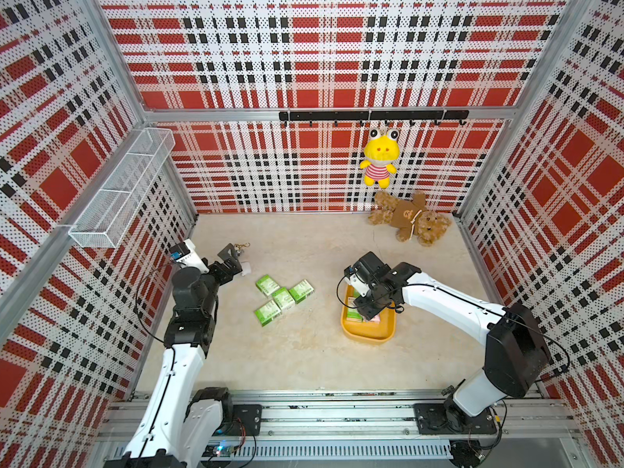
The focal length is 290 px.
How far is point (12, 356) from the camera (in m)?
0.533
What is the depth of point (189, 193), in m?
1.200
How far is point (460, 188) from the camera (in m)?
1.177
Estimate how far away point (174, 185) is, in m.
1.102
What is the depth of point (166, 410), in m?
0.440
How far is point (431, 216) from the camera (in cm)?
107.8
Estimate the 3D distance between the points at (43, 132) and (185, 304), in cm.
47.1
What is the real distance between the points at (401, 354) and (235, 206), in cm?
88.6
